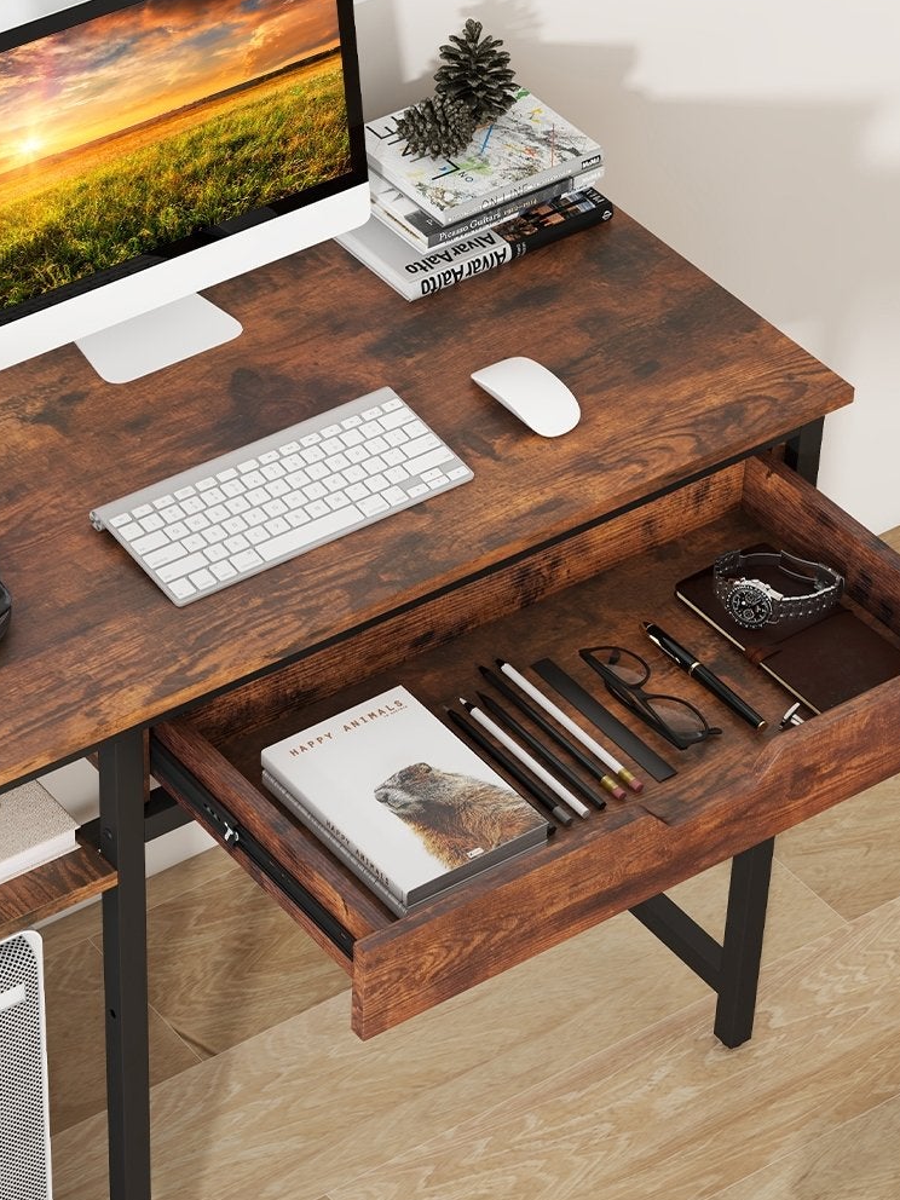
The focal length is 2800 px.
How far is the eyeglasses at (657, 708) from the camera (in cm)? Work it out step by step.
Edges: (598, 647), (697, 743)
True size ≈ 11.8 cm
Size in the image = sqrt((697 - 598)^2 + (743 - 647)^2) = 138 px
Depth = focal length * true size / size in the image = 2800 * 11.8 / 138 = 239.4 cm
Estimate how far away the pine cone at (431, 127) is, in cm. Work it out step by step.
Edges: (395, 126), (476, 126)
True size ≈ 7.6 cm
Size in the image = 476 - 395 = 81 px
Depth = focal length * true size / size in the image = 2800 * 7.6 / 81 = 262.7 cm
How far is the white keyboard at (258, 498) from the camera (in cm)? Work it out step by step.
Edges: (133, 559), (434, 431)
True size ≈ 27.3 cm
Size in the image = sqrt((434 - 133)^2 + (559 - 431)^2) = 327 px
Depth = focal length * true size / size in the image = 2800 * 27.3 / 327 = 233.8 cm
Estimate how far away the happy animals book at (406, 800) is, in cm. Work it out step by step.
Edges: (261, 755), (549, 834)
True size ≈ 24.1 cm
Size in the image = sqrt((549 - 261)^2 + (834 - 755)^2) = 299 px
Depth = focal length * true size / size in the image = 2800 * 24.1 / 299 = 225.7 cm
